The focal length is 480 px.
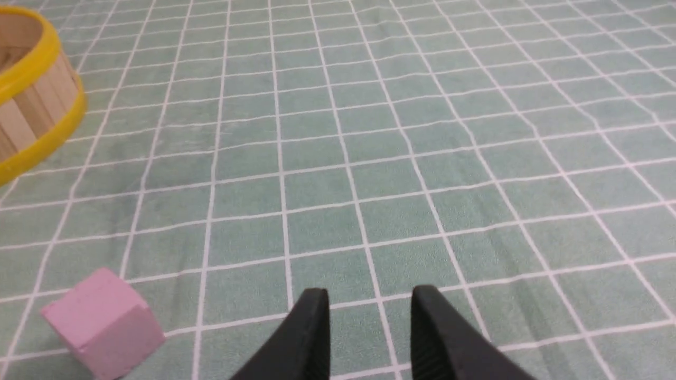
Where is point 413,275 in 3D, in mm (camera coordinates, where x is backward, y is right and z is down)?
(-279, 38, 45)

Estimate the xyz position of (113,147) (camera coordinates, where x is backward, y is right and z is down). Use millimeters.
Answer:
(-394, -192, -42)

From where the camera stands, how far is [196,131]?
15.98 inches

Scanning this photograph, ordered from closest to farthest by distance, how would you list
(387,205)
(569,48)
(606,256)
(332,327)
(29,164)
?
(332,327) → (606,256) → (387,205) → (29,164) → (569,48)

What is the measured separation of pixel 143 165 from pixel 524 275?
28.6 centimetres

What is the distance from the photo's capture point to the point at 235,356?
0.247 meters

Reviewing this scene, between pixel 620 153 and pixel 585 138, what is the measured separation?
2.7 cm

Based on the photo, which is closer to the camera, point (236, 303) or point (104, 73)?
point (236, 303)

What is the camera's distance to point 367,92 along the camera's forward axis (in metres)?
0.438

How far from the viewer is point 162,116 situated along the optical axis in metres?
0.425

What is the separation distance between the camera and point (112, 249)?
1.009 ft

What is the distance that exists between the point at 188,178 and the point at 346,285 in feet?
0.519

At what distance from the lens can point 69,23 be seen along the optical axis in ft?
1.983

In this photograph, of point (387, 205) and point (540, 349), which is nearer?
point (540, 349)

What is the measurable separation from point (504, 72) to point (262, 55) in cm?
24.6

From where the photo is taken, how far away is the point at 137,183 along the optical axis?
357mm

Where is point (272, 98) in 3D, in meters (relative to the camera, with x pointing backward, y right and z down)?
(-0.441, -0.070, -0.093)

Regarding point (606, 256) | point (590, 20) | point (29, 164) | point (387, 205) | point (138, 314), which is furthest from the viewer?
point (590, 20)

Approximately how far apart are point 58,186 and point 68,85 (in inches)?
4.26

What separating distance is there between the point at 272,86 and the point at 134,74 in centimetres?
15.1

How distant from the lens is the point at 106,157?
384 mm

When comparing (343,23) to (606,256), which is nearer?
(606,256)

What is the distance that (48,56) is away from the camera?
0.386 m
